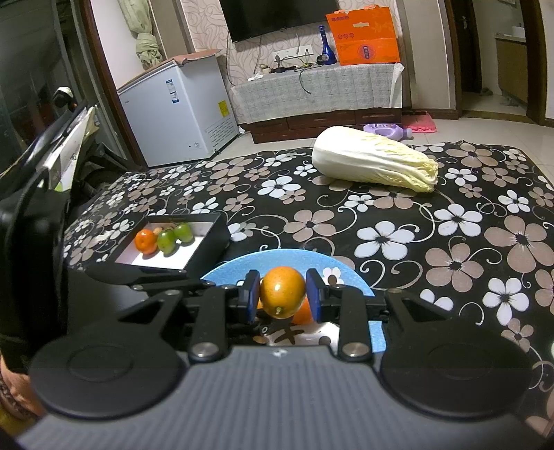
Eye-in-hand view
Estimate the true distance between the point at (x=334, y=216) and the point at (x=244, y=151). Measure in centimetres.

172.4 centimetres

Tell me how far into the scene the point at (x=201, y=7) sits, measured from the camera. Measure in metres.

1.684 metres

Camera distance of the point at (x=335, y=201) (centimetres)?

37.7 centimetres

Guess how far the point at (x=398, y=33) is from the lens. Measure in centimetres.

140.7 centimetres

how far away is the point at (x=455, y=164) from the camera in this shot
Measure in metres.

0.374 metres

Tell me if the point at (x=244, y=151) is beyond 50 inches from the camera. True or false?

true

